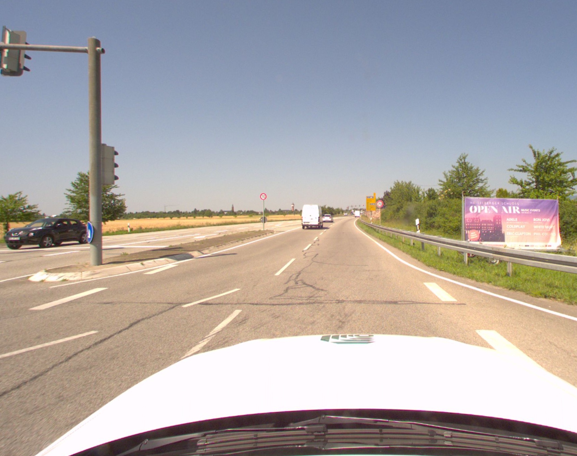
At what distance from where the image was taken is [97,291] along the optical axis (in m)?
7.47

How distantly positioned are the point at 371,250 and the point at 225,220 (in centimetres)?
5080

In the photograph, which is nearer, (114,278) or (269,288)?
(269,288)

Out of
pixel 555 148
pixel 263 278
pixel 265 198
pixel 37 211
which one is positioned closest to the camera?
pixel 263 278

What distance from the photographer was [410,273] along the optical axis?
313 inches

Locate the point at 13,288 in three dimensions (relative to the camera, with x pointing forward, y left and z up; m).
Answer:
(8.18, 5.74, -1.24)

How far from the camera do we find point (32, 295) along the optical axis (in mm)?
7317

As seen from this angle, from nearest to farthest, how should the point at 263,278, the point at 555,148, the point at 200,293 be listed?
the point at 200,293 → the point at 263,278 → the point at 555,148

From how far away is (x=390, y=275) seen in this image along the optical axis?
25.5ft

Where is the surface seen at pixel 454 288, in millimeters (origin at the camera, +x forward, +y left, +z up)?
(6122, -3344, -1210)

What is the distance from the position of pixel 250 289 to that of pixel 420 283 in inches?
142

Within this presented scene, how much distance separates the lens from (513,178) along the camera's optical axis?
1845 cm

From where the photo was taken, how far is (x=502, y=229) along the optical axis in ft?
33.0

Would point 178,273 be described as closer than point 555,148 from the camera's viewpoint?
Yes

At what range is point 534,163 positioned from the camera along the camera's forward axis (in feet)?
58.0

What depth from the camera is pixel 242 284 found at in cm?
763

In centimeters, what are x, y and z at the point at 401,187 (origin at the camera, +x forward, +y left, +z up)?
(4483, -1650, 571)

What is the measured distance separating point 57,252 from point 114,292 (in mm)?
10682

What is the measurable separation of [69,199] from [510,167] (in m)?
45.5

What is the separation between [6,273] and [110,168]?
3769 millimetres

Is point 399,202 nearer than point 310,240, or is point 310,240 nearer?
point 310,240

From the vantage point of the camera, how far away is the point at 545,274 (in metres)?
7.21

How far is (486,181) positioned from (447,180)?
4.08 meters
